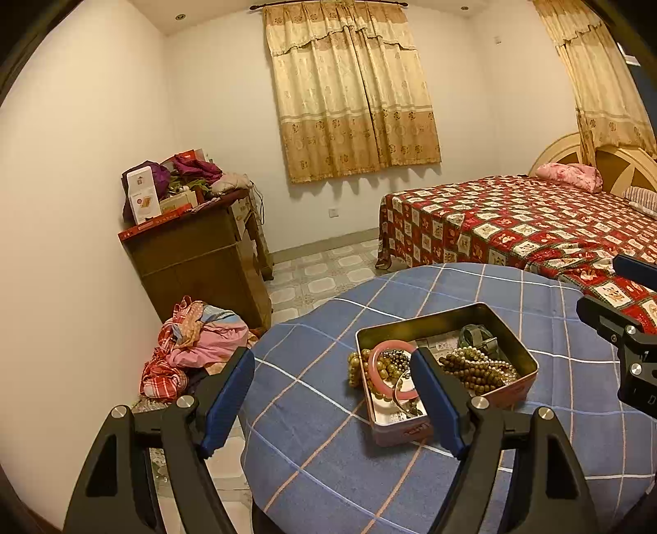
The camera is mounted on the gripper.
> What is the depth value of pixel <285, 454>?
About 22.2 centimeters from the camera.
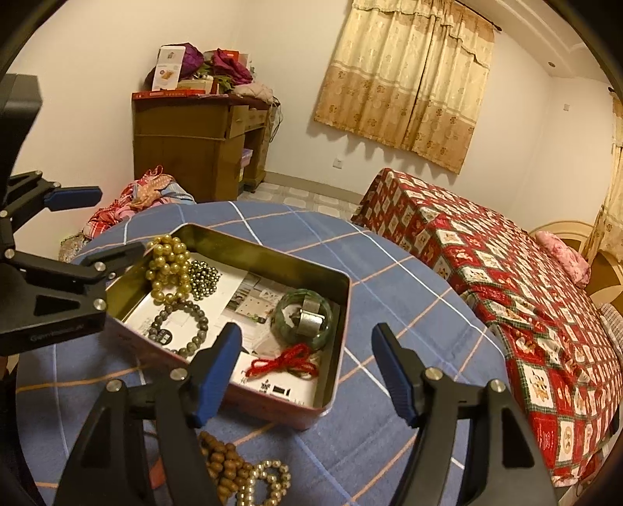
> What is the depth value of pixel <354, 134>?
About 194.0 centimeters from the camera.
